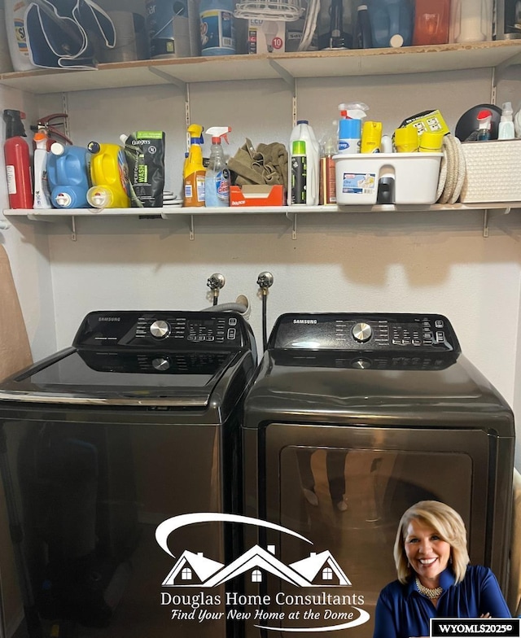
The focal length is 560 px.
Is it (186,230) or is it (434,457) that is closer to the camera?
(434,457)

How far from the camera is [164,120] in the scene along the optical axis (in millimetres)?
2170

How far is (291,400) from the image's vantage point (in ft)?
4.64

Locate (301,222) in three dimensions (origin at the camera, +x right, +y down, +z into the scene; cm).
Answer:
(16, -36, 213)

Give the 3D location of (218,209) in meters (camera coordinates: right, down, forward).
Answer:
(-0.14, -0.37, 1.90)

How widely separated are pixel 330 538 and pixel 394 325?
757 mm

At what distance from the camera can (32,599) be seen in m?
1.57

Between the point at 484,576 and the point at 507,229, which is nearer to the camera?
the point at 484,576

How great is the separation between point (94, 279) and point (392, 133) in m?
1.30

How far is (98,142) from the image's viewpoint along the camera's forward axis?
2.24 m

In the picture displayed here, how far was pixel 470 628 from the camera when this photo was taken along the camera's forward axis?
138cm

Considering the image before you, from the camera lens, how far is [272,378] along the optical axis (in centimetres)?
154

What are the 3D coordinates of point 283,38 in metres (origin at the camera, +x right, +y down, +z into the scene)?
(0.08, -0.91, 1.83)

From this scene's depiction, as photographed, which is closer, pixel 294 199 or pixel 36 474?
pixel 36 474

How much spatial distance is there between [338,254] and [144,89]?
979 millimetres

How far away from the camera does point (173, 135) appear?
2172 mm

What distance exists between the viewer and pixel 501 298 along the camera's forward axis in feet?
6.77

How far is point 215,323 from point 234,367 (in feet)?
0.99

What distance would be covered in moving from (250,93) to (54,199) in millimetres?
816

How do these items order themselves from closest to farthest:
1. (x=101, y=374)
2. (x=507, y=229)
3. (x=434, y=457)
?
(x=434, y=457) → (x=101, y=374) → (x=507, y=229)

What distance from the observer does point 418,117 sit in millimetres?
1786

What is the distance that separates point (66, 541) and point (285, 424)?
2.24 feet

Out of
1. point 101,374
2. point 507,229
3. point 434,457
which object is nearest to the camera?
point 434,457
